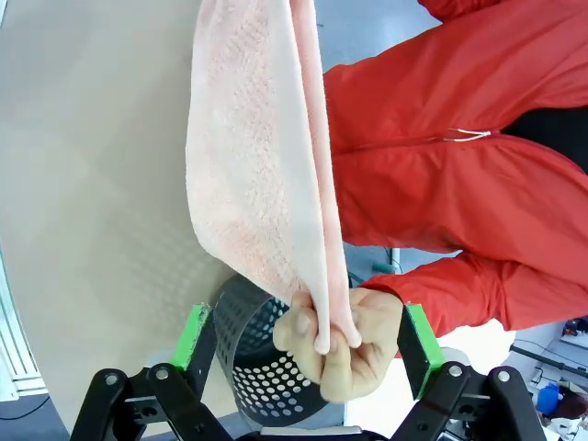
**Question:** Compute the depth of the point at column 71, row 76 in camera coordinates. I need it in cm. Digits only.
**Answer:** 41.8

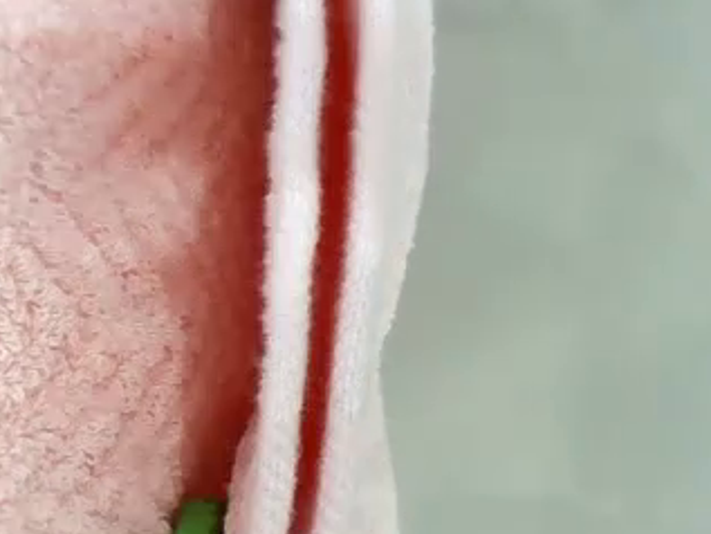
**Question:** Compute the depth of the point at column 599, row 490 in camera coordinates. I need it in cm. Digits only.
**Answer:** 49.5

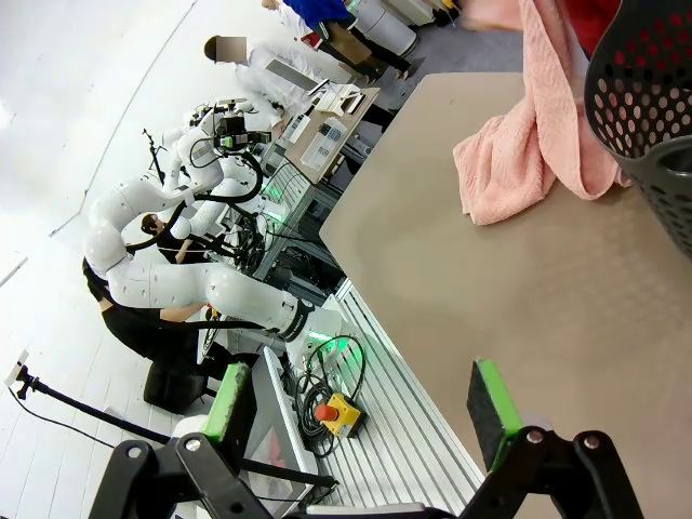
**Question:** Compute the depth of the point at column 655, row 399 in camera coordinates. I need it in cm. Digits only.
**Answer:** 29.2

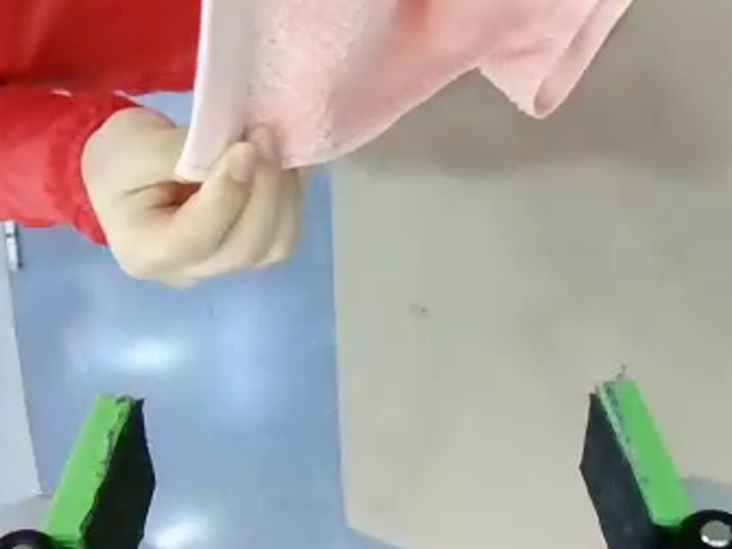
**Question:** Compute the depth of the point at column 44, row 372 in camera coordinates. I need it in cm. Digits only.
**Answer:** 325.3

